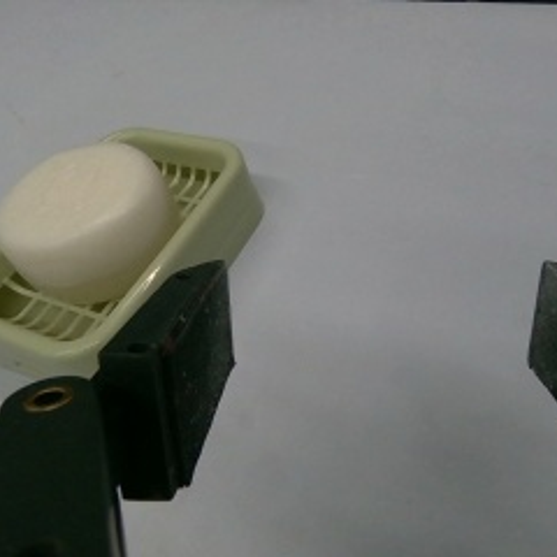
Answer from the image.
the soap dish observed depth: 17.6 centimeters
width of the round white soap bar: 6.3 centimeters
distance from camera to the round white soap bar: 18.3 centimeters
